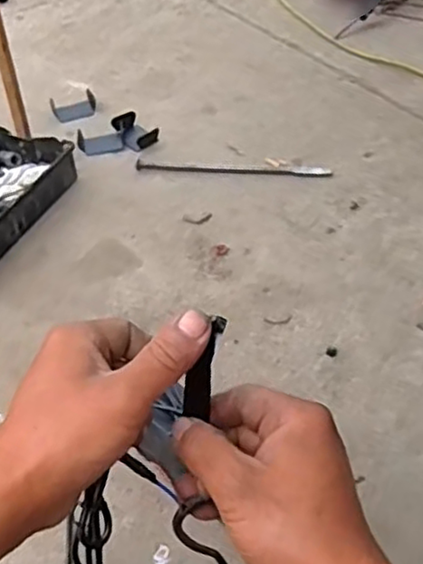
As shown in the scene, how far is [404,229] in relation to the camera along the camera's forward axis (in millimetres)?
1059

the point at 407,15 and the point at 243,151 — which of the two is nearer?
the point at 243,151

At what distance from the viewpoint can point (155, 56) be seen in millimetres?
1398

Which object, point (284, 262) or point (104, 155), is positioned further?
point (104, 155)

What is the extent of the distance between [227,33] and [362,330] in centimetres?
79.8

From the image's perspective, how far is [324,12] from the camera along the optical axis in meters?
1.45

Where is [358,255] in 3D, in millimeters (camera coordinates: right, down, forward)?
(220, -39, 1035)

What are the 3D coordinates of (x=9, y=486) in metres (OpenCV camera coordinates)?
(-0.089, 0.090, 0.289)

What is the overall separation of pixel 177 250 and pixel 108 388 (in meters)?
0.73

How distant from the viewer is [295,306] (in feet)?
3.20

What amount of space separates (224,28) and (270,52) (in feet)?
0.47

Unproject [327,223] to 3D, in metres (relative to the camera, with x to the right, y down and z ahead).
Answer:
(0.182, -0.092, 1.078)

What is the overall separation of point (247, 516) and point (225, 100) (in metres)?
1.06

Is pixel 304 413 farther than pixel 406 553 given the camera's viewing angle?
No

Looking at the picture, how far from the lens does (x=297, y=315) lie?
96.4 cm

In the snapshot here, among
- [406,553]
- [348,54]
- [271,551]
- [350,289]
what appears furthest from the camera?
[348,54]

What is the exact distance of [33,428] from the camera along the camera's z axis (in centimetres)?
30.7

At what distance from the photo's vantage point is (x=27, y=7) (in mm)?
1526

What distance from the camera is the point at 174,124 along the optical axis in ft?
4.04

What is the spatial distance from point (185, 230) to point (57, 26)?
0.69 m

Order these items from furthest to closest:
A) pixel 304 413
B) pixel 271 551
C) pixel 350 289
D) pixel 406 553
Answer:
pixel 350 289, pixel 406 553, pixel 304 413, pixel 271 551

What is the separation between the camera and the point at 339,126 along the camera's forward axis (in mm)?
1215

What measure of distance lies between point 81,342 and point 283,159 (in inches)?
34.86
